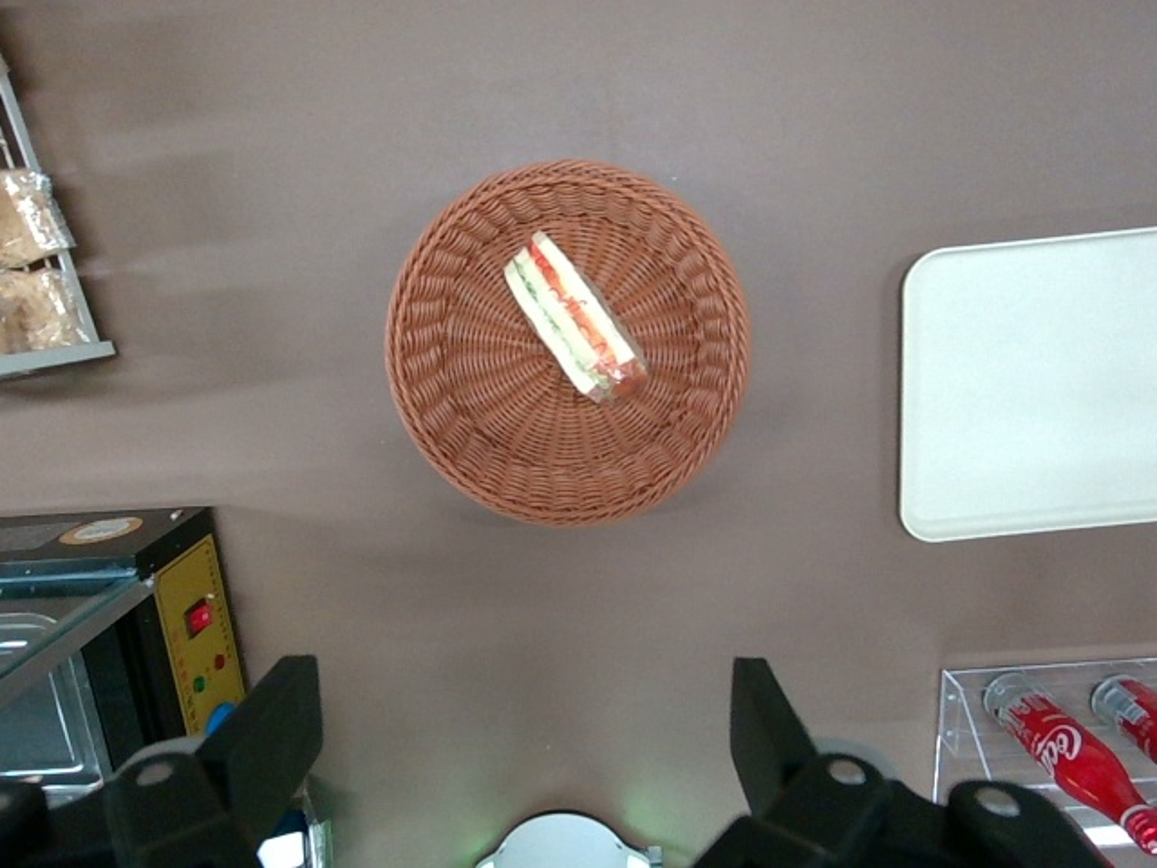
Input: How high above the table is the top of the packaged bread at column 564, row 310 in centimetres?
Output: About 13.3 centimetres.
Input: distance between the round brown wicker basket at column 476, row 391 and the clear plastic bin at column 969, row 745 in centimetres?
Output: About 61.3 centimetres.
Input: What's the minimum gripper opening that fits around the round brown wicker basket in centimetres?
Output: About 28.9 centimetres.
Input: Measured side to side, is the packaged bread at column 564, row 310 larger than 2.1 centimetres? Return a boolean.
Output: True
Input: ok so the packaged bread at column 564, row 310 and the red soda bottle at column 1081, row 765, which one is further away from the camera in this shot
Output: The red soda bottle.
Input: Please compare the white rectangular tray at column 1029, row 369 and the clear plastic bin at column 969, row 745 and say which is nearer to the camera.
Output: The white rectangular tray.
